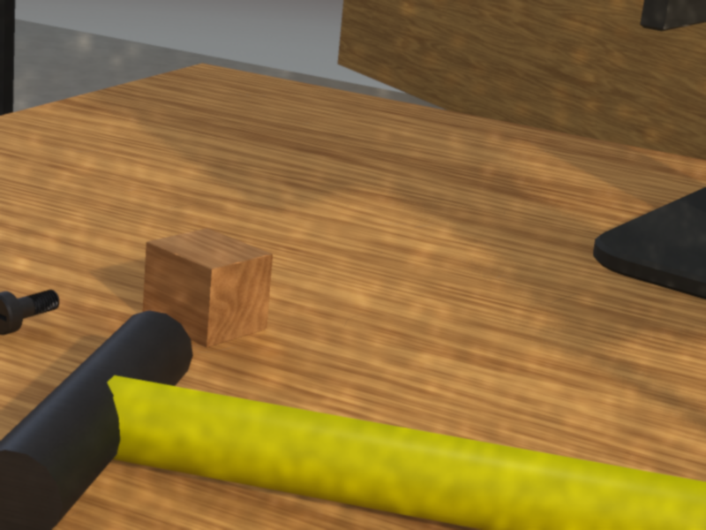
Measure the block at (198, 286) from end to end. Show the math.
Physical span ≈ 4.7 cm
Edges: (144, 284), (270, 290)
Span in pixels = √((270 - 144)² + (290 - 284)²) = 126 px
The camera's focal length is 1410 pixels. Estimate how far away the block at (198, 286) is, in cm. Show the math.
Distance from the camera = focal length × physical span / span in pixels = 1410 × 4.7 / 126 = 52.6 cm
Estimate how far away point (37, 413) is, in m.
0.391
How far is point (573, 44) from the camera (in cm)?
454.9
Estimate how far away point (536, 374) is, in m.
0.519
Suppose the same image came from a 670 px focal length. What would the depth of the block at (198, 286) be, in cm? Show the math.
Distance from the camera = focal length × physical span / span in pixels = 670 × 4.7 / 126 = 25.0 cm
